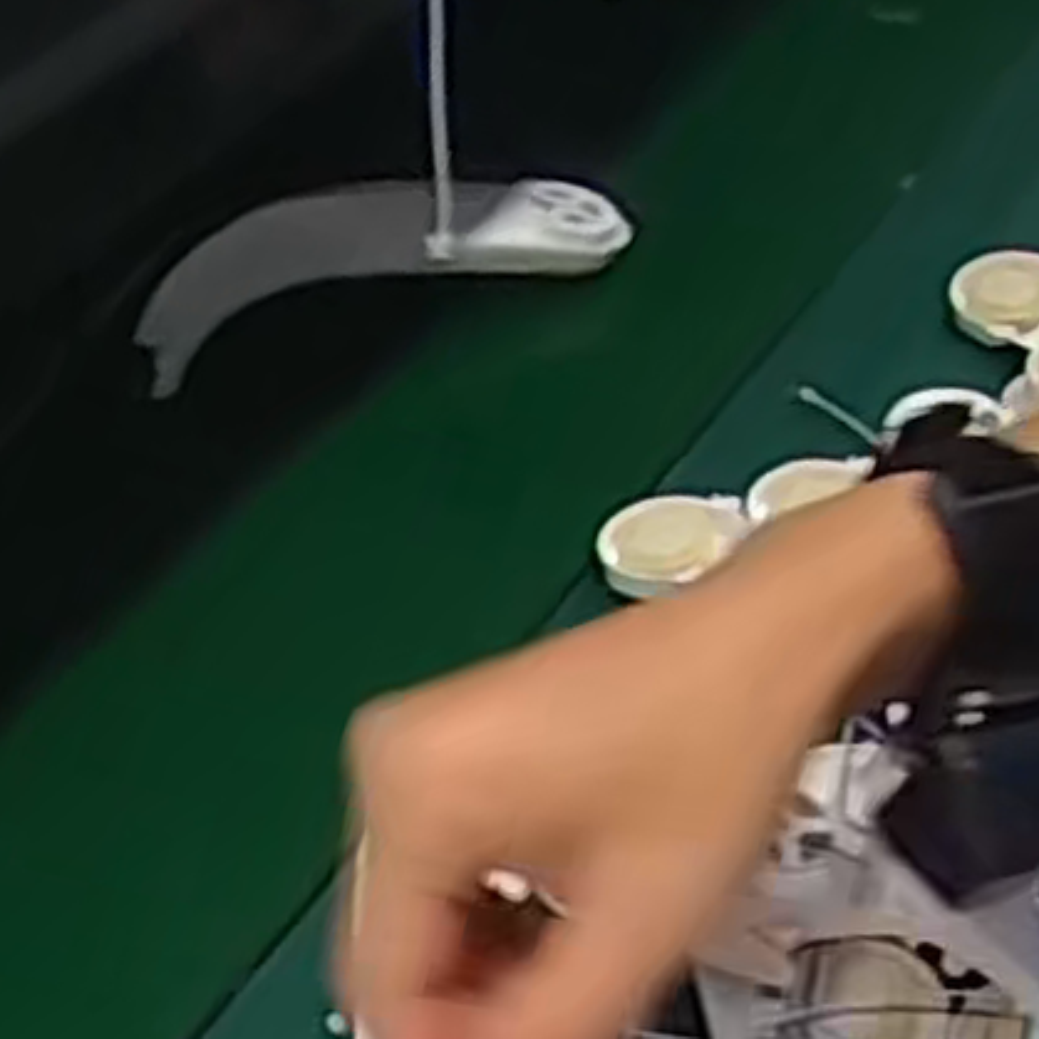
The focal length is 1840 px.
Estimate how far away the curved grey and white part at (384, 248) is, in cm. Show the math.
Opposite edges: (134, 340), (613, 201)
Real size ≈ 20.1 cm
Apparent size = √((613 - 134)² + (340 - 201)²) = 499 px
Depth = focal length · real size / apparent size = 1840 · 20.1 / 499 = 74.1 cm
